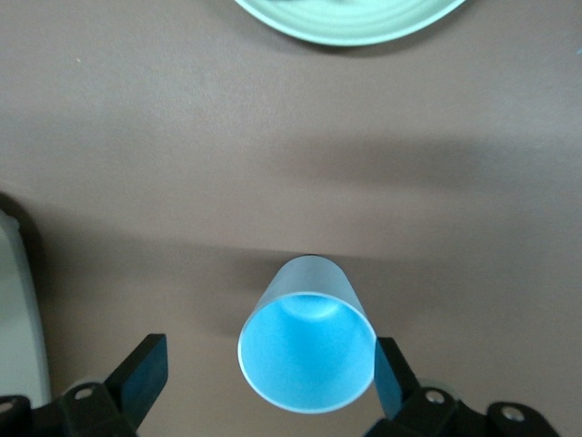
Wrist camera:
1. Camera-wise, the point at (x=218, y=422) or the cup located at (x=308, y=350), which is closer?
It's the cup located at (x=308, y=350).
2. Give the depth of the point at (x=456, y=403) relative to the camera.
Roughly 10.3 centimetres.
3. What's the z-distance of the point at (x=460, y=145) from the camera?
Maybe 23.7 centimetres.
4. Find the distance between the point at (x=31, y=177) and the cup located at (x=308, y=350).
Just about 23.8 centimetres.
5. Farther one, the point at (x=112, y=353) or the point at (x=144, y=412)?
The farther one is the point at (x=112, y=353).
6. Give the depth of the point at (x=467, y=305) relative to the camera.
Approximately 26.5 centimetres.
7. Estimate depth: the point at (x=31, y=177).
Around 25.9 centimetres.
8. Measure how far the point at (x=456, y=403) and the point at (x=218, y=422) are from each other.
Estimated: 26.4 centimetres.
